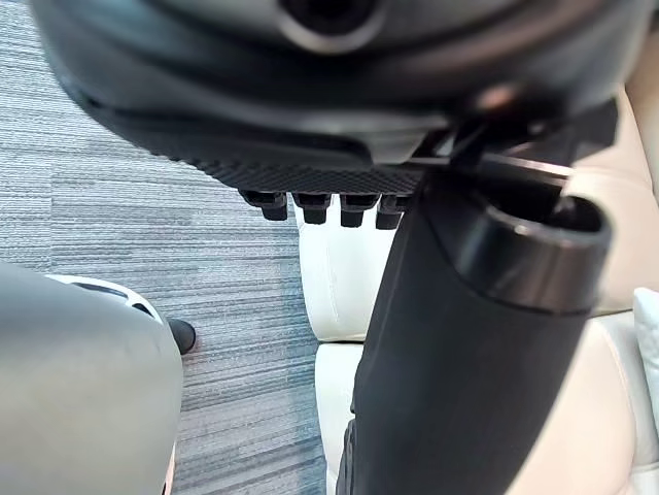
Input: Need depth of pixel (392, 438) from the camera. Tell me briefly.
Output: Depth: 2.5in.
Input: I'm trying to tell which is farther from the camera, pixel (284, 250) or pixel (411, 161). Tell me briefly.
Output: Farther: pixel (284, 250)
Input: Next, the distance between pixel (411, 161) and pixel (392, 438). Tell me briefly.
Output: ~2.1in
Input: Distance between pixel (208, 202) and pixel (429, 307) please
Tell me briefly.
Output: I'd say 24.4in.
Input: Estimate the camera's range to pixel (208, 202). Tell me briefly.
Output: 23.4in from the camera.
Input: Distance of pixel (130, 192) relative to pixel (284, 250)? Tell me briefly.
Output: They're about 11.4in apart.
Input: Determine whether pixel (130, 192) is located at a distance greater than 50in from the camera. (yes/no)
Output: No.
